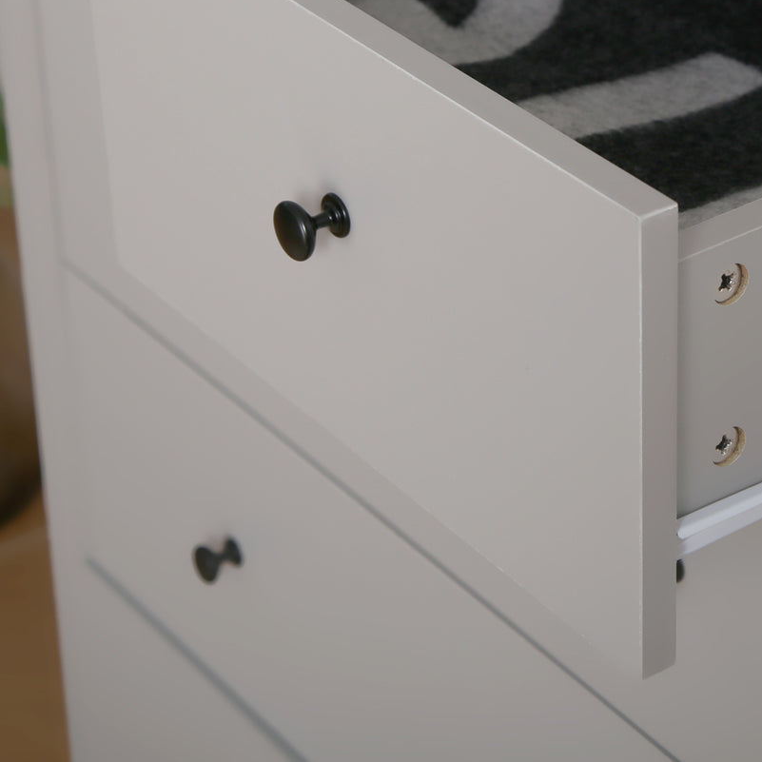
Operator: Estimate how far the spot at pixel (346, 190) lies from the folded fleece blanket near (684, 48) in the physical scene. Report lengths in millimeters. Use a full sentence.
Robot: The real-world distance between the folded fleece blanket near (684, 48) and the spot at pixel (346, 190) is approximately 237 millimeters.
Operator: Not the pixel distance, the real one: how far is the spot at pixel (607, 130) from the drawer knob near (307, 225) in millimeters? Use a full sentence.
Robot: The spot at pixel (607, 130) and the drawer knob near (307, 225) sit about 160 millimeters from each other.
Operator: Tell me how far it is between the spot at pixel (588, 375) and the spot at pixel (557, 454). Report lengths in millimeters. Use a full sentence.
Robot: The straight-line distance between the spot at pixel (588, 375) and the spot at pixel (557, 454) is 46 millimeters.
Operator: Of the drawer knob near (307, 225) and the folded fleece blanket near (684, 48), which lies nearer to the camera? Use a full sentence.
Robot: Of the drawer knob near (307, 225) and the folded fleece blanket near (684, 48), nearest the camera position is the drawer knob.
